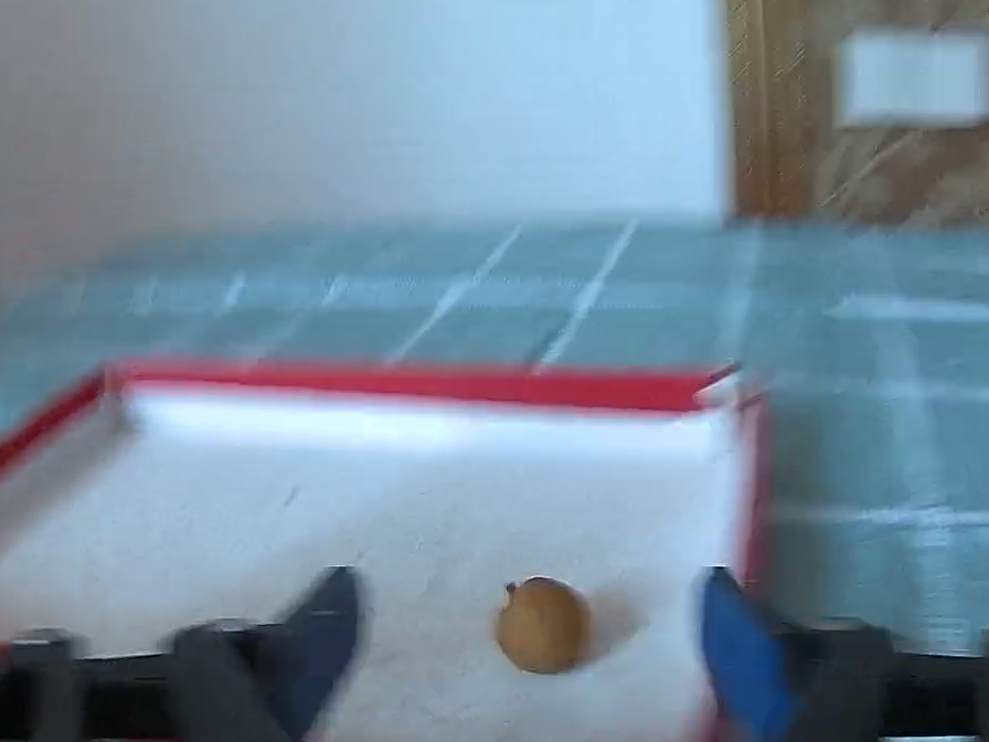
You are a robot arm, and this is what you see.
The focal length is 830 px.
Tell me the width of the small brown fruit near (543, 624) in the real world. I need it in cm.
About 2.7cm, judging by the image.
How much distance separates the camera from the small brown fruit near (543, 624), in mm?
About 222mm from the camera.
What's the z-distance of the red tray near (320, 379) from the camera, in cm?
36.5cm or so.
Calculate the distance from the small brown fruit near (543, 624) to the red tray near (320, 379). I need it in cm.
Approximately 18.6cm.
